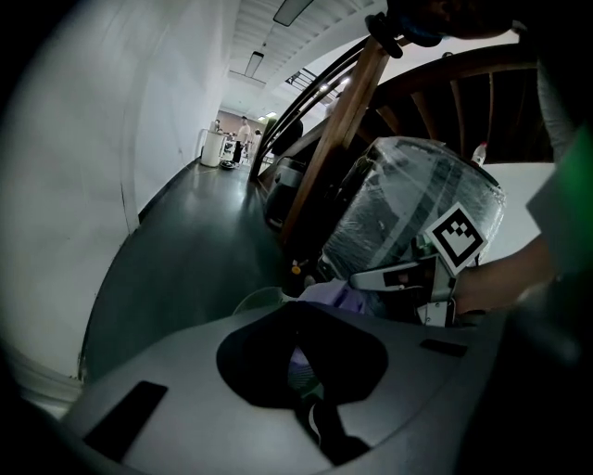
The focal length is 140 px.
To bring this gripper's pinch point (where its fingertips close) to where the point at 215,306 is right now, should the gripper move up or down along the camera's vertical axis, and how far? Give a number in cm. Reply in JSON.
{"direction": "down", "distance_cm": 29.8}

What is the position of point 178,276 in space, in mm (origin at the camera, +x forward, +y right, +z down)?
(622, -630, 221)

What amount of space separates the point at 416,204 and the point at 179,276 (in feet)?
3.784

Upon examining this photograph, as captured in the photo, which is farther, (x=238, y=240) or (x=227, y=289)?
(x=238, y=240)

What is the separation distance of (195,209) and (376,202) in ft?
4.723

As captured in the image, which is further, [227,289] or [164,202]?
[164,202]

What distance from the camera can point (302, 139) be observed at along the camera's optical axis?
4.455 feet

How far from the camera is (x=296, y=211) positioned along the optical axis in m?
1.068

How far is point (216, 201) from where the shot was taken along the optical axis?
1.441 m

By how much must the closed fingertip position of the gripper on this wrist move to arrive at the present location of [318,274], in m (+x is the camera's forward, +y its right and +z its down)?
(0.707, 0.138, 0.179)

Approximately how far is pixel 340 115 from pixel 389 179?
0.599 m

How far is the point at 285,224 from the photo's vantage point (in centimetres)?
120.4

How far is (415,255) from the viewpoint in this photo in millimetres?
172

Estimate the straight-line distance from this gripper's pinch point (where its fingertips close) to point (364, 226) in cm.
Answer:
58.8

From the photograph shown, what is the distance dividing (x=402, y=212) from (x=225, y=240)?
1100 mm

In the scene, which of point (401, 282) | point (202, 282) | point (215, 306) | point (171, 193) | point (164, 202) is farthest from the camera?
point (171, 193)

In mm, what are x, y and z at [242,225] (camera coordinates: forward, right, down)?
(1260, -481, -90)

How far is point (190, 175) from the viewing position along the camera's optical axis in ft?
5.718

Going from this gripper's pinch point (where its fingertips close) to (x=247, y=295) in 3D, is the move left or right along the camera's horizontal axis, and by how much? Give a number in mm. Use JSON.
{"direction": "left", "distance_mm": 264}

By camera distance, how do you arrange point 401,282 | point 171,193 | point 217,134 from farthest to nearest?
point 217,134
point 171,193
point 401,282

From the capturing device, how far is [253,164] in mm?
2497

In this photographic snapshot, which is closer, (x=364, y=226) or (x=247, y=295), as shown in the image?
(x=364, y=226)

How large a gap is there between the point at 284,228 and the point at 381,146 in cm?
91.7

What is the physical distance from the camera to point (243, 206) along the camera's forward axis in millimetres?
1604

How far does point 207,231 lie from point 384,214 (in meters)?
1.168

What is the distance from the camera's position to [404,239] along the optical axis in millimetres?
457

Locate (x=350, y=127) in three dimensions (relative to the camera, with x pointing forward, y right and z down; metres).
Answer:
(0.760, 0.379, -0.720)
